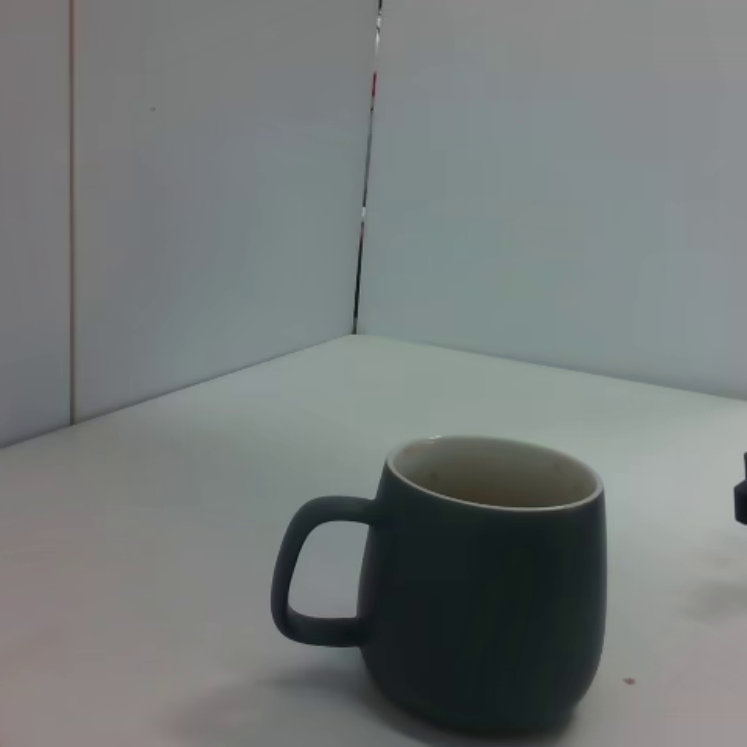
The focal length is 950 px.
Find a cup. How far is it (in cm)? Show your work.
Position in the image: (476, 626)
Endpoints: (280, 551), (604, 605)
Span in the image = sqrt((604 - 280)^2 + (605 - 551)^2) = 328 px
Actual span ≈ 11.8 cm
Depth = focal length * actual span / span in the image = 950 * 11.8 / 328 = 34.2 cm
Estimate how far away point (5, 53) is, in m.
0.52
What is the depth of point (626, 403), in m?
0.78
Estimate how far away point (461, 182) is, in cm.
88.0
